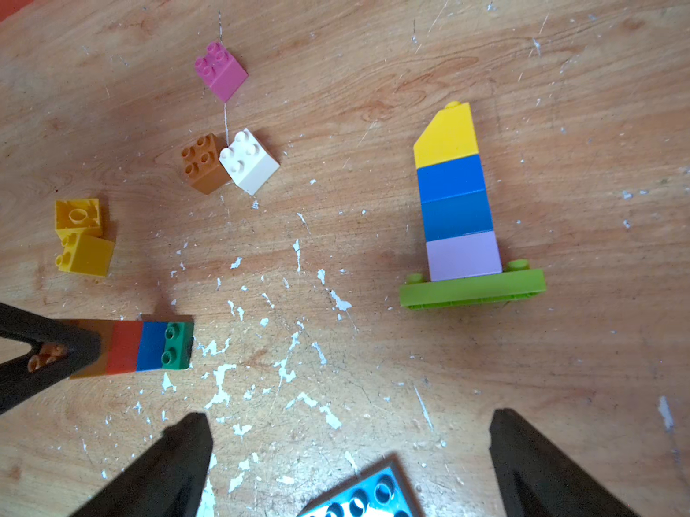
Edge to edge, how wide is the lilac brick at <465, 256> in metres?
0.019 metres
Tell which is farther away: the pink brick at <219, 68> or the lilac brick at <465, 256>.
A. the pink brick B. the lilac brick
A.
